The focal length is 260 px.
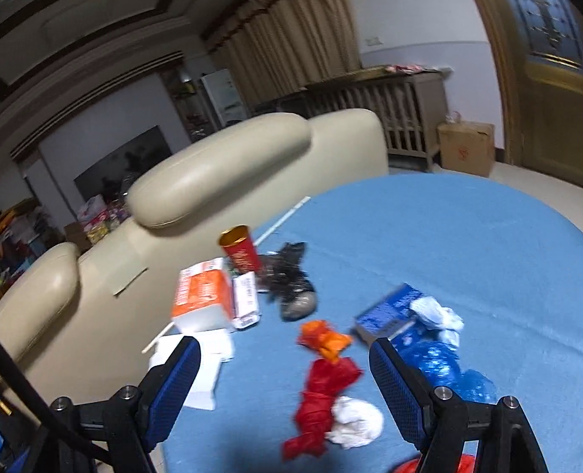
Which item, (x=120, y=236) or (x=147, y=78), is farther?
(x=147, y=78)

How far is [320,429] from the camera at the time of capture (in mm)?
198

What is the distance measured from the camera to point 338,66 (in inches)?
100.08

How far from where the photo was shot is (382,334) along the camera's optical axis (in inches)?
10.27

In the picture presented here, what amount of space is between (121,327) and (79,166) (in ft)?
13.161

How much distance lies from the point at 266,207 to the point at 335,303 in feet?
1.216

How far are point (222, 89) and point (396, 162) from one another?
3239mm

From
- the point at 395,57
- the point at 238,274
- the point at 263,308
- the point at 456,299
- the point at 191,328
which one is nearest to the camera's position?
the point at 456,299

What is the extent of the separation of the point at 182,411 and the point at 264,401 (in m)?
0.127

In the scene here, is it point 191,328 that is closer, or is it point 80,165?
point 191,328

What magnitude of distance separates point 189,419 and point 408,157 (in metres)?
2.358

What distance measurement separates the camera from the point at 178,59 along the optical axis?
3.478 meters

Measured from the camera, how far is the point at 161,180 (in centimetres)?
51.0

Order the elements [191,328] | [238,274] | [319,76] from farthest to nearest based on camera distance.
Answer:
[319,76]
[238,274]
[191,328]

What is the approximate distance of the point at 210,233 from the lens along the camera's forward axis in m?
0.601

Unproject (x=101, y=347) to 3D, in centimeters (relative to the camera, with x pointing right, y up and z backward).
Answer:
(-46.8, -25.7, -47.0)

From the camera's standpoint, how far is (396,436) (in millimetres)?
189

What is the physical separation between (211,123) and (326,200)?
4.334 meters

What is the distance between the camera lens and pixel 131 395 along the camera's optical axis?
6.1 cm

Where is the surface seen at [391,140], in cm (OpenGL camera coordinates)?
(84.5, 83.8, -200.7)

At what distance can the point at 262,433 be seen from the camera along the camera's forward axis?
23.5 cm

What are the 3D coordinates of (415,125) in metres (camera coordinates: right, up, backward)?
(0.960, 0.891, -1.743)

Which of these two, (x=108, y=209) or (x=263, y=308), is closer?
(x=263, y=308)
